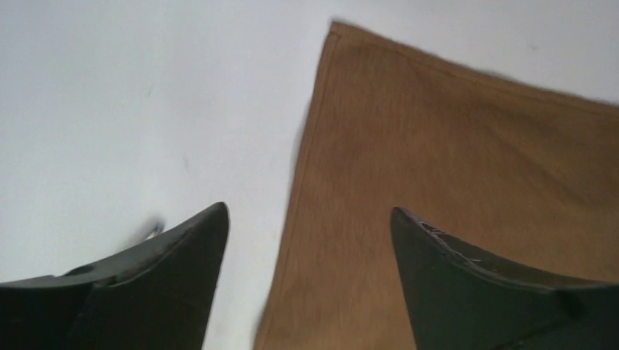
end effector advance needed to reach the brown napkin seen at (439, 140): 0.13 meters
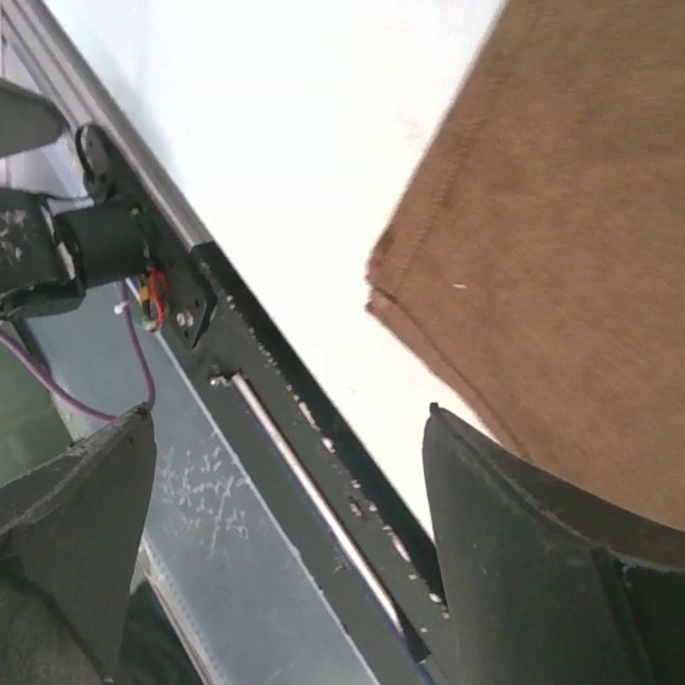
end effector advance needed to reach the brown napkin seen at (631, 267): 0.07 meters
